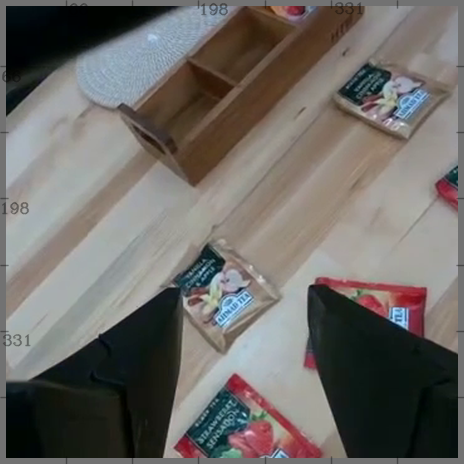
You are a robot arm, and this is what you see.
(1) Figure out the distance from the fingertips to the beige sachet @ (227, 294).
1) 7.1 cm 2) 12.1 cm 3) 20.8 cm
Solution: 3) 20.8 cm
